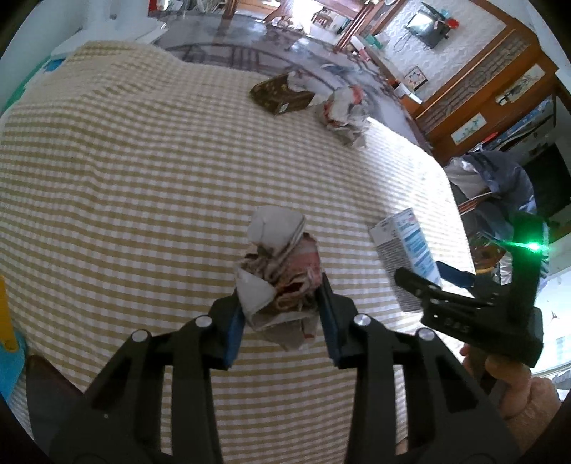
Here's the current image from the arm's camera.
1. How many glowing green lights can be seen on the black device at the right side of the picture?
One
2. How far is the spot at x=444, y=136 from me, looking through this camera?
About 185.5 cm from the camera.
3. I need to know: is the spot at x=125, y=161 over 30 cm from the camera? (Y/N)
N.
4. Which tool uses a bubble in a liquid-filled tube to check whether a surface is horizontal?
A spirit level
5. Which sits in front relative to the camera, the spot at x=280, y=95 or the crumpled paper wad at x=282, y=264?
The closer one is the crumpled paper wad.
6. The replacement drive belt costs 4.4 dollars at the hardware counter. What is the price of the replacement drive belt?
4.4 dollars
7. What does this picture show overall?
Black grippers are at work over a striped beige surface, with crumpled items and a printed upright package on it and patterned fabric and wood in the background.
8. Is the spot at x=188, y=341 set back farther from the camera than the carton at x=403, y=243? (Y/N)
N.
